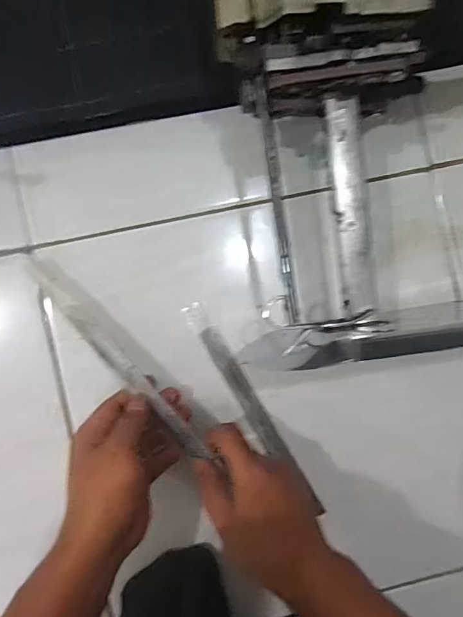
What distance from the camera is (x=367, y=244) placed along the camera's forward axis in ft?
1.439

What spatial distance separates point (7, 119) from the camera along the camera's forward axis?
0.414 metres

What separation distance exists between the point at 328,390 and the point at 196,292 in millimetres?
164

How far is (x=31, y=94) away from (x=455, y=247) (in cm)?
42.9

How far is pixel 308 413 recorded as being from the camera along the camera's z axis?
0.440m

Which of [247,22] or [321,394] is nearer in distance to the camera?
[247,22]

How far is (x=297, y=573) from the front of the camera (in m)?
0.311

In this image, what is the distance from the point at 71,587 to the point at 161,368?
185 mm

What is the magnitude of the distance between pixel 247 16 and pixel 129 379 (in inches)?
11.76

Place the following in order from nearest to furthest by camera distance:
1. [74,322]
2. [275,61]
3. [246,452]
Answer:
[275,61], [246,452], [74,322]

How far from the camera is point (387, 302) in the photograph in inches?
17.16

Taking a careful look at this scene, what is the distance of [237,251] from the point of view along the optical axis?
1.434ft

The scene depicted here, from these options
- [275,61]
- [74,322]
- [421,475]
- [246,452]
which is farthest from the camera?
[421,475]

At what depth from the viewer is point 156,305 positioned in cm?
43.3

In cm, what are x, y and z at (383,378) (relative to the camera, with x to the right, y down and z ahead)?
(15.2, 7.1, 44.3)

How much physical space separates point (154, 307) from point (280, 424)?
168 mm

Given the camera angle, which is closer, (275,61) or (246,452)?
(275,61)

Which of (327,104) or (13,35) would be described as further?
(13,35)

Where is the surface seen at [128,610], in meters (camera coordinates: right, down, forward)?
(-0.095, 0.278, 0.407)

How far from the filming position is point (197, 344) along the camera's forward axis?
434 millimetres

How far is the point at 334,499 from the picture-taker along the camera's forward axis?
17.29 inches

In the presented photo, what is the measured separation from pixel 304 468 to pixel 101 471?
8.02 inches

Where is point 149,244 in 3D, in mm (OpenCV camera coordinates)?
(-80, -62, 434)
